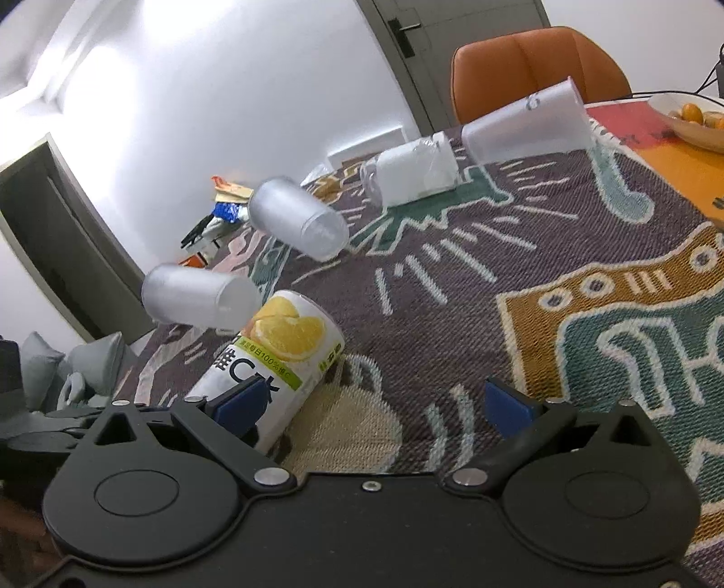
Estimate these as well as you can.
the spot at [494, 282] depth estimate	8.7 inches
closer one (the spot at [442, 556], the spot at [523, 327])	The spot at [442, 556]
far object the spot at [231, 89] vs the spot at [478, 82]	The spot at [231, 89]
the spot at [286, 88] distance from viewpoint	59.0 inches
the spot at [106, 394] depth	45.3 inches
